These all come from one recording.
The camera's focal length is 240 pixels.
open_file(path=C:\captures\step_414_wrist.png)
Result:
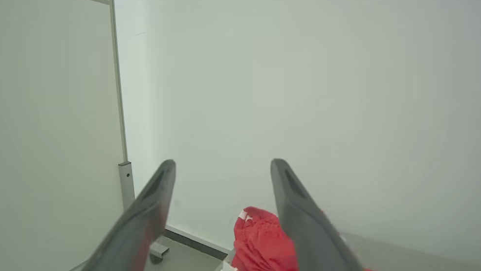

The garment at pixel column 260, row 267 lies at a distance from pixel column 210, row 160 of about 53.8 centimetres.
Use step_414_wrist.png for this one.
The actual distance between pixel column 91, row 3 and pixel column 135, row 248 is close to 88.3 centimetres.
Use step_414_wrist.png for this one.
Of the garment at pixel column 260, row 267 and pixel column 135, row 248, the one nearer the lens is pixel column 135, row 248.
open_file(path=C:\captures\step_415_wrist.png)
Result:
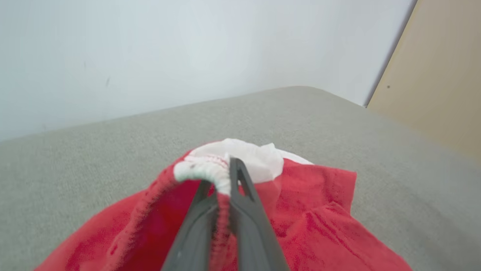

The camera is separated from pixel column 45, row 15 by 34.6 centimetres.
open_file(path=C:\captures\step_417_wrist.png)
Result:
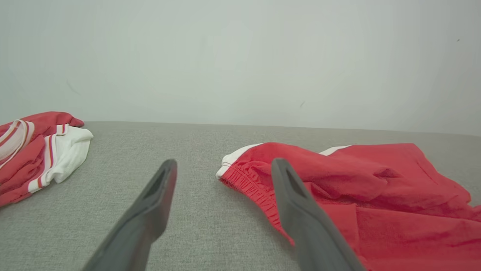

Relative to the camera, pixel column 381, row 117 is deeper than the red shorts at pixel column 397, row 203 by 45.3 centimetres.
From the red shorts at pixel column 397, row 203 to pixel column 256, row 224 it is 14.9 centimetres.
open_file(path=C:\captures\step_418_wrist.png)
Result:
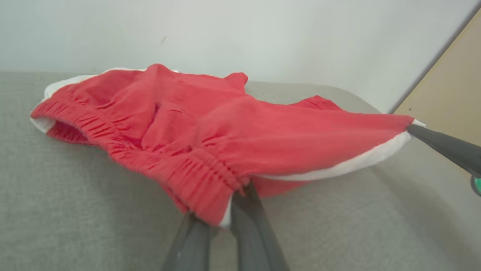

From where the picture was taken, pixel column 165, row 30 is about 45.3 centimetres away.
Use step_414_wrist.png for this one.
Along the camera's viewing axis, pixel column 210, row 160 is 81.9 centimetres out.
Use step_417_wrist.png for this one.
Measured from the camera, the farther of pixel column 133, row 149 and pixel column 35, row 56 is pixel column 35, row 56.
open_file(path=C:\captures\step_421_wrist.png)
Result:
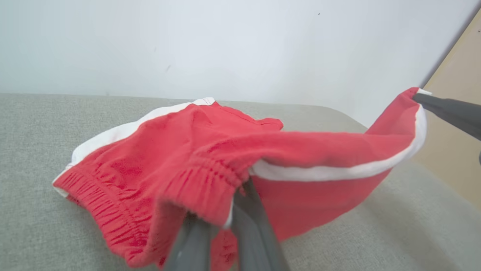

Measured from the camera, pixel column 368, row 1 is 75.5 centimetres away.
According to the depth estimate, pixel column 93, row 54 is 44.4 centimetres from the camera.
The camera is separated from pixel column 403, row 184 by 43.9 centimetres.
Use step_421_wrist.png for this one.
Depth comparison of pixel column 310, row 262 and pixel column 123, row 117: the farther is pixel column 123, row 117.
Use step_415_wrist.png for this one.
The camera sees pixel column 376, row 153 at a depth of 40.2 centimetres.
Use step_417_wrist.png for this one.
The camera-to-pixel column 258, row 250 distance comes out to 20.7 centimetres.
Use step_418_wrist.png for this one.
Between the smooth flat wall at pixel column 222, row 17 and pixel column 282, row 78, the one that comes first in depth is the smooth flat wall at pixel column 222, row 17.
